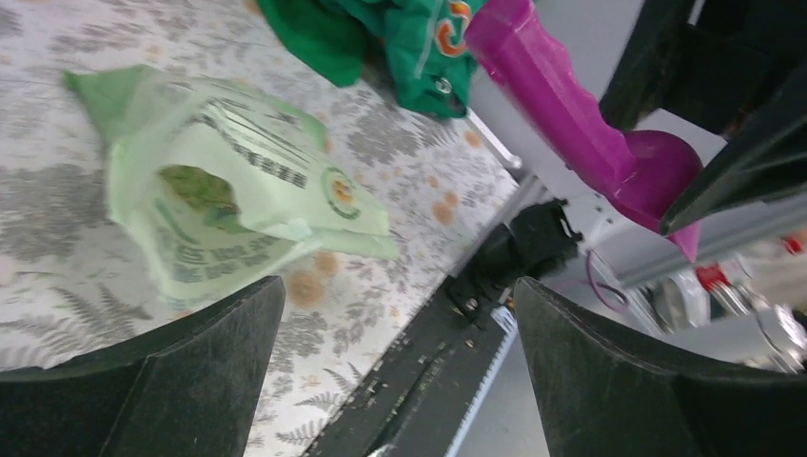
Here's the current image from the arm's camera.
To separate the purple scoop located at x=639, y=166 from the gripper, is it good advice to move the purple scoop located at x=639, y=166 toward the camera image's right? Yes
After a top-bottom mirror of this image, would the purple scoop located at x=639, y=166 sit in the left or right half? Right
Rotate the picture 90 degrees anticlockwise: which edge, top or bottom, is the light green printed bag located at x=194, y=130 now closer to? Bottom
